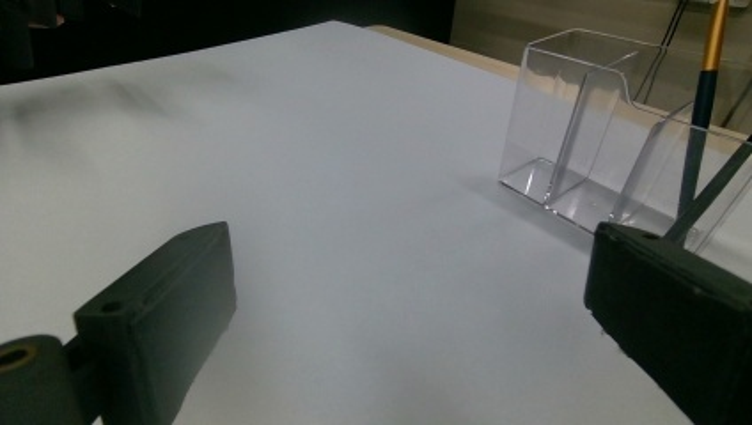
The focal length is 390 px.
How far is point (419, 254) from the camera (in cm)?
23.5
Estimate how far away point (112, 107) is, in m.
0.41
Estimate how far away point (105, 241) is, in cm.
24.9
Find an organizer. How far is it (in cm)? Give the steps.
Pixel: (598, 131)
Edge pixels: (514, 115), (725, 159)
Span in pixels = sqrt((725 - 514)**2 + (159 - 115)**2) = 216 px
Real span ~ 11.2 cm
Depth = focal length * real span / span in pixels = 390 * 11.2 / 216 = 20.2 cm
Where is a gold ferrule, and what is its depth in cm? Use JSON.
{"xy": [713, 45], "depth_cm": 20.2}
